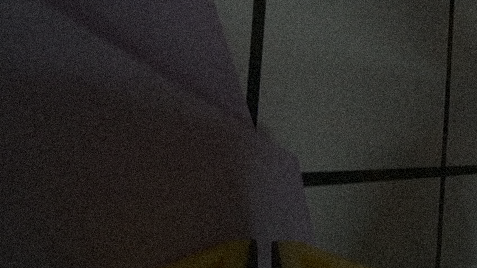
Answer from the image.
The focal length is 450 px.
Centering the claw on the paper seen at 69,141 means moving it 32 millimeters to the left and 34 millimeters up.
